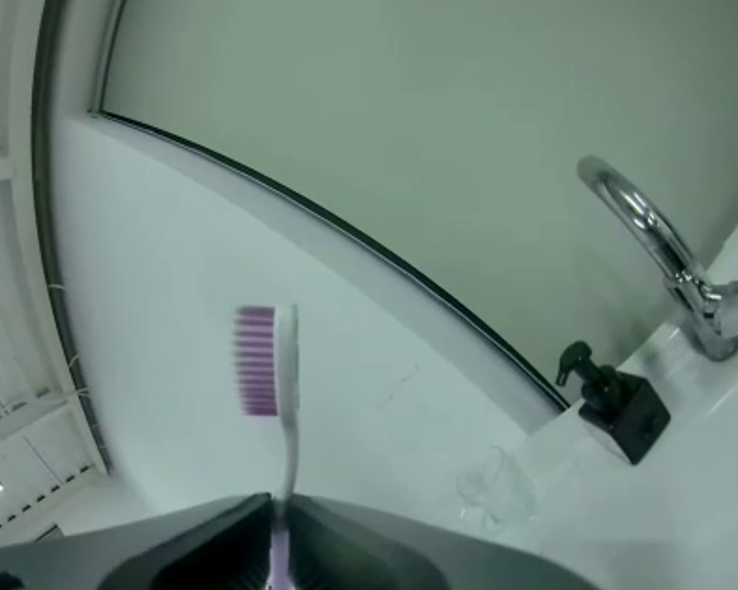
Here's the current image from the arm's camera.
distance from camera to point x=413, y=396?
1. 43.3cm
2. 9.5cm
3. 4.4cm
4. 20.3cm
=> 1. 43.3cm
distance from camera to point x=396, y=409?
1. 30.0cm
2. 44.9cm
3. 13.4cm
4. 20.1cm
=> 2. 44.9cm
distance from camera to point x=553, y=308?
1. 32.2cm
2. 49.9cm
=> 2. 49.9cm
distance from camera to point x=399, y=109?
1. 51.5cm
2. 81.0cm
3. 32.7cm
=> 1. 51.5cm
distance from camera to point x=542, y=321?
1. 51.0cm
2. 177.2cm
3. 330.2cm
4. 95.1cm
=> 1. 51.0cm
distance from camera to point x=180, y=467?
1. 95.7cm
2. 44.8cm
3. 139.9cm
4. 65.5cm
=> 1. 95.7cm
